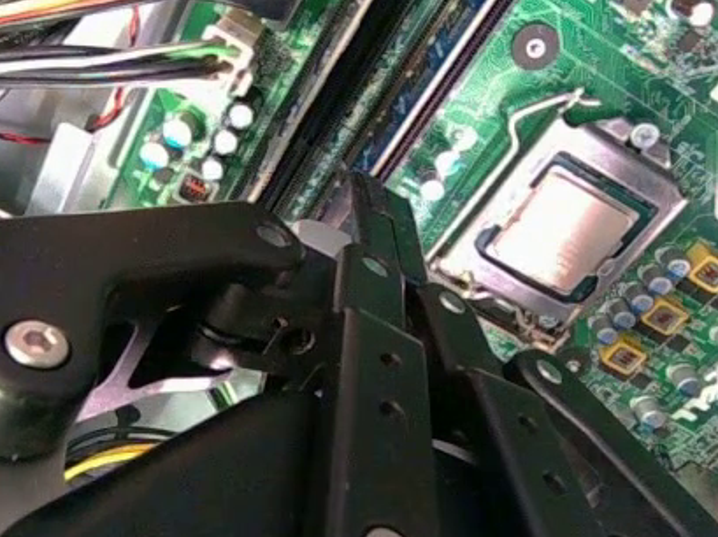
Operator: Depth of the motherboard near (x=601, y=58) from the viewer, in m? Reply in plain English.
Robot: 0.176 metres, roughly.
Operator: Looking at this photo, what's the depth of the CPU socket near (x=585, y=200), in m? Reply in plain English.
Robot: I'd estimate 0.191 metres.
Operator: I'm wondering whether the CPU socket near (x=585, y=200) is less wide than 0.03 metres. True or false?
Robot: False.
Operator: I want to know how far the motherboard near (x=601, y=58) is from the CPU socket near (x=585, y=200). Give it in m. Reply in plain English.
Robot: I get 0.038 metres.
